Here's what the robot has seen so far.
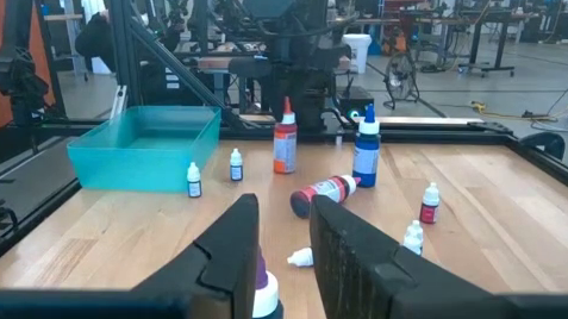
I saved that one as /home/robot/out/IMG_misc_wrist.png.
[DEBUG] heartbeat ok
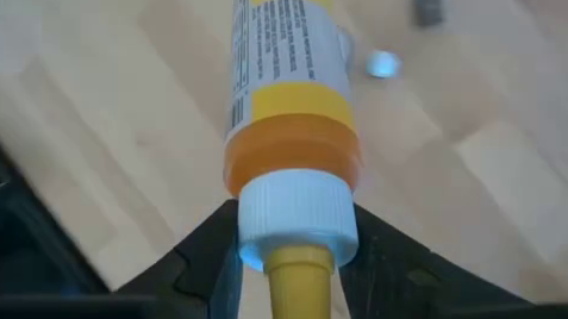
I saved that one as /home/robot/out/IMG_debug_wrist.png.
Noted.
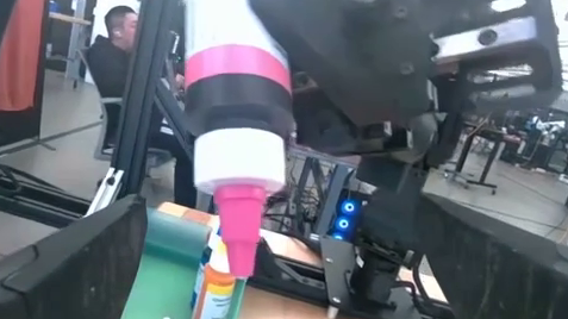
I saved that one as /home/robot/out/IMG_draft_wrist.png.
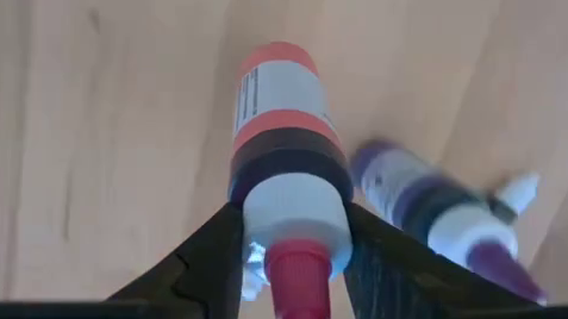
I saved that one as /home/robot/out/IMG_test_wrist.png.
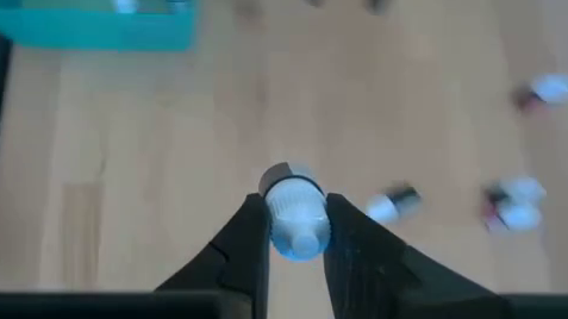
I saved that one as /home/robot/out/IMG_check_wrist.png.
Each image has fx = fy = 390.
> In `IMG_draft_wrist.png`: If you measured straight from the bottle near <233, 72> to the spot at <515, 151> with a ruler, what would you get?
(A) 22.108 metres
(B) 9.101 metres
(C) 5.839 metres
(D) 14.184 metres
(C)
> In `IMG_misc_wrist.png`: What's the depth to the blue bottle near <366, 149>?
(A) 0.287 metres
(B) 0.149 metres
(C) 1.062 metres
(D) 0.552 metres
(D)
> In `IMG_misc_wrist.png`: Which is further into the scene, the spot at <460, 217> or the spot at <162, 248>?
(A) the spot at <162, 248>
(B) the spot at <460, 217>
(B)
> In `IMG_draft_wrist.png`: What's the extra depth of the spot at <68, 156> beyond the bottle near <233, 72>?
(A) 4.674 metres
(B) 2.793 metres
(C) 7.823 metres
(B)
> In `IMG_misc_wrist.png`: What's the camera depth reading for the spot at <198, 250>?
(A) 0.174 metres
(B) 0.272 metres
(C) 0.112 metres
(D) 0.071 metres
(D)
